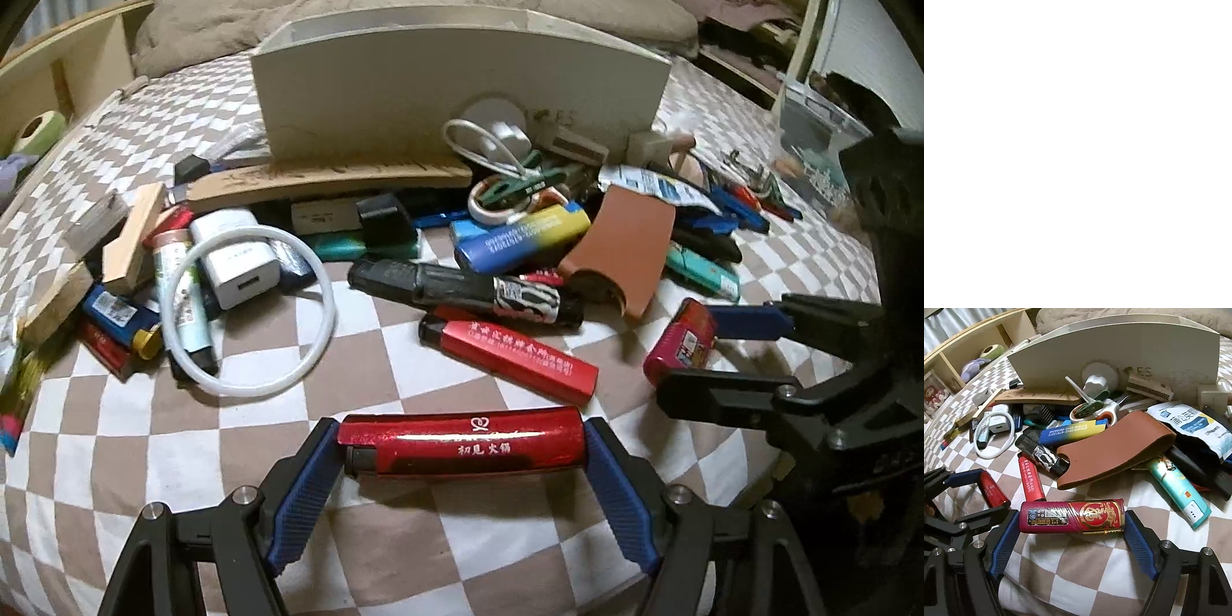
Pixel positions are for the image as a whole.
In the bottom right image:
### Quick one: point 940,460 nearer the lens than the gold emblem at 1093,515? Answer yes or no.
no

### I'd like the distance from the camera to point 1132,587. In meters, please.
0.083 m

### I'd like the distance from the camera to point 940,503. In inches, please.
7.5 in

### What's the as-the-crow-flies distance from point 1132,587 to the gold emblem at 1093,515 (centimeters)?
6.4 cm

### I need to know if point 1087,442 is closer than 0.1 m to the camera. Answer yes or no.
no

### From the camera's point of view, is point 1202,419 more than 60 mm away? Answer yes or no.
yes

